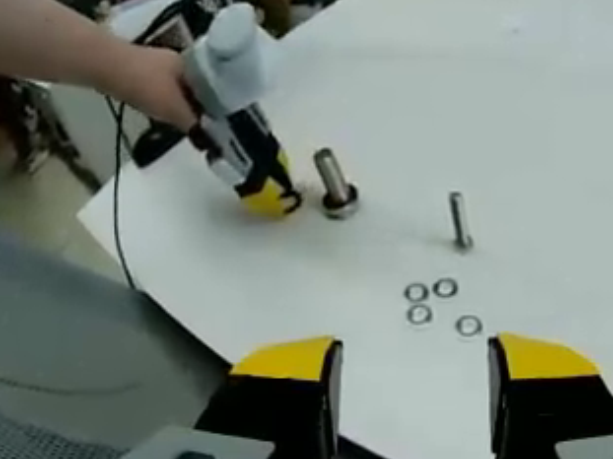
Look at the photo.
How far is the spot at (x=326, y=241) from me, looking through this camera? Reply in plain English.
That's 38.8 cm.
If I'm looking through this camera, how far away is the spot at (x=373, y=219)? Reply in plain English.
Around 38.5 cm.
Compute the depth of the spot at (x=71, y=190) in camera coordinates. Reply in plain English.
I'd estimate 268.1 cm.
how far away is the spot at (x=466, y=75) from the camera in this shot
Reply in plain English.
That's 49.5 cm.
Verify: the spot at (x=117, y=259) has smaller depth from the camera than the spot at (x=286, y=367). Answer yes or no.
no
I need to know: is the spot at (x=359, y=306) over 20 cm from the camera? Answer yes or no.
yes
